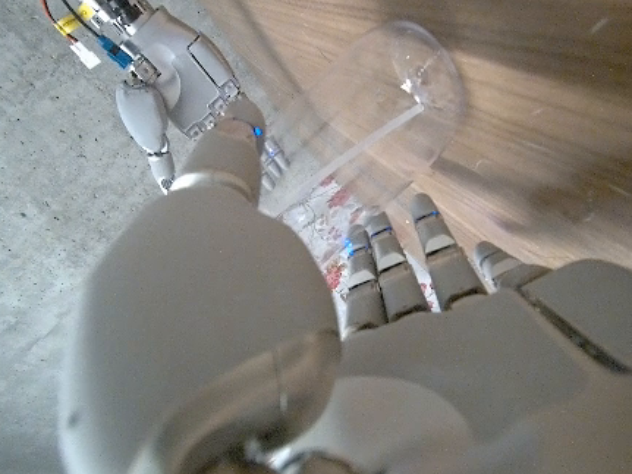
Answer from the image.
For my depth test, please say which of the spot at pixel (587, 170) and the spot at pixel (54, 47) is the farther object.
The spot at pixel (54, 47).
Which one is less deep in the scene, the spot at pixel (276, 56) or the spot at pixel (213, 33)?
The spot at pixel (276, 56).
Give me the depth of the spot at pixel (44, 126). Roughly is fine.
72 cm.
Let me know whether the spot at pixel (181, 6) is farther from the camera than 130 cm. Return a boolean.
False
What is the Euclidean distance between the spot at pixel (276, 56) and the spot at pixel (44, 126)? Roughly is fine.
59 cm.
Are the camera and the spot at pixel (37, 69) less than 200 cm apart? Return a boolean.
True
